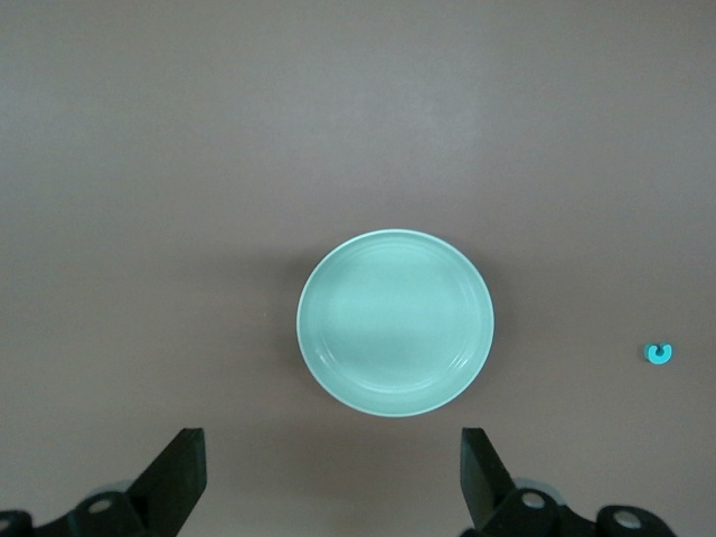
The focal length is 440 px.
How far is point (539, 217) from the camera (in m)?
0.434
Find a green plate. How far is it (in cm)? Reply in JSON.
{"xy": [396, 318], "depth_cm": 45.7}
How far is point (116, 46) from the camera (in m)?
0.417
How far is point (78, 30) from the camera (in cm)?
41.5
